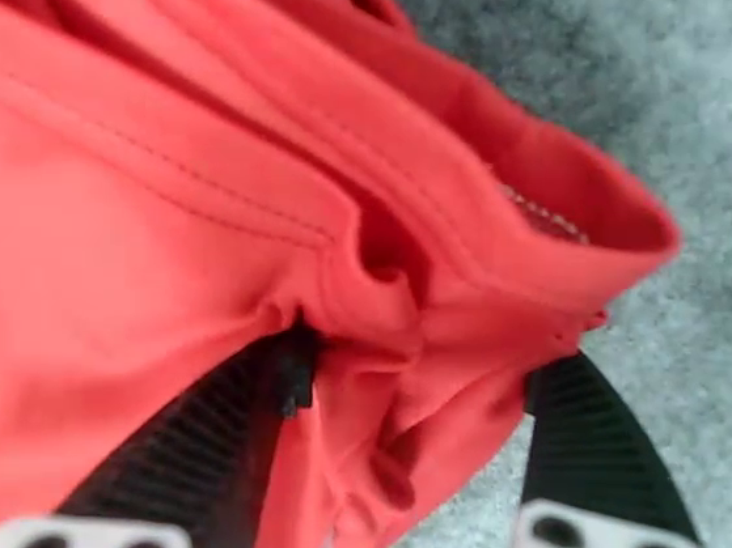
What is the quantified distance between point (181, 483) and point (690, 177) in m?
0.090

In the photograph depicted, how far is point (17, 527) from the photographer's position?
0.242 ft

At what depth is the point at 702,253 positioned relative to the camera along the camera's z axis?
3.92 inches

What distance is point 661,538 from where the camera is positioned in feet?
0.252

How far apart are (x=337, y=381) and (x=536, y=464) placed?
0.038m

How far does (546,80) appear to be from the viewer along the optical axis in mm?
92

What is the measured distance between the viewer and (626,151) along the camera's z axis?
94mm

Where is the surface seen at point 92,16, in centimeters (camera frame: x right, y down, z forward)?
(-4.5, -4.2, 9.5)

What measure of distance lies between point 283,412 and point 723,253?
0.269ft

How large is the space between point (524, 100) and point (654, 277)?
0.038 m

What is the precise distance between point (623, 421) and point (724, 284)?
3.0 cm

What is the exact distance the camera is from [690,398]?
0.112 metres

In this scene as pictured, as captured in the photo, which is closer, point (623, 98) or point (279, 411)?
point (623, 98)

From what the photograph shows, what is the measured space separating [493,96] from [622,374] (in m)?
0.057

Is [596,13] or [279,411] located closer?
[596,13]

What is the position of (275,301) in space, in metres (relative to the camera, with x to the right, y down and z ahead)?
(-0.018, 0.005, 0.118)

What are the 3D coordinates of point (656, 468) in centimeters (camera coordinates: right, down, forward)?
(4.1, 2.7, 8.6)

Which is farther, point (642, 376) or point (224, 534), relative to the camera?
point (642, 376)

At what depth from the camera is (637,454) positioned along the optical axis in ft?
0.291

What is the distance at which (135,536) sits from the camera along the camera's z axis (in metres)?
0.074

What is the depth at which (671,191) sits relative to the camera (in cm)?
9.6
